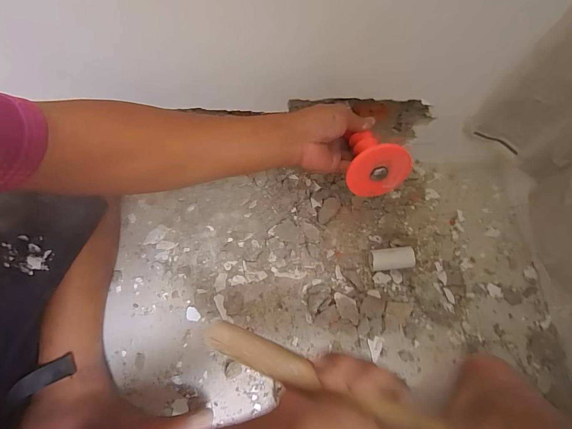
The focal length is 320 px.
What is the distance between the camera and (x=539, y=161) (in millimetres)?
472

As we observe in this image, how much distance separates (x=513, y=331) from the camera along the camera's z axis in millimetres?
457

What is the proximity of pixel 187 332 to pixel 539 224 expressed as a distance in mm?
523

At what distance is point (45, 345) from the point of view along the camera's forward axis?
0.409m

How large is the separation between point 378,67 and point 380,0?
0.088m

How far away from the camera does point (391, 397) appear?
234mm

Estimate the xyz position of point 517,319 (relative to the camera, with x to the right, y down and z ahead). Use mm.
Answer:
(334, 152, 465)

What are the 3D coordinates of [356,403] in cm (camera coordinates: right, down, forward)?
(4.9, 13.2, 22.4)

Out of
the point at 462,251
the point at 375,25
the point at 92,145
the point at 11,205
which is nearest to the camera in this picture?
the point at 92,145

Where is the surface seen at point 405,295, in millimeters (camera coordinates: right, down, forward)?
(181, 122, 484)

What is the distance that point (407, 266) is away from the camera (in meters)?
0.485

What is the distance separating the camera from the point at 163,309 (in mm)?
492

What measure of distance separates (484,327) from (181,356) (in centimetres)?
43.7

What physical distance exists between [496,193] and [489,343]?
0.831 feet

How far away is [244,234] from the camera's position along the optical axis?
541 mm

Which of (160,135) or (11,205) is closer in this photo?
(160,135)

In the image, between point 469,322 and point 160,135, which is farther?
point 469,322

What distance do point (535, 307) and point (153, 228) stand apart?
61.1cm

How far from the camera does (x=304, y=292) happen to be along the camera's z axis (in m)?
0.493

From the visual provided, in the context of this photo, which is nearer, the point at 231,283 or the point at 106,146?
the point at 106,146

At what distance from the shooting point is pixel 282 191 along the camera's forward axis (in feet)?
1.875

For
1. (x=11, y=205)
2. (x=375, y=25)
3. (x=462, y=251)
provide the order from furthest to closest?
(x=462, y=251) → (x=11, y=205) → (x=375, y=25)

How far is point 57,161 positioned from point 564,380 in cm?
63.8
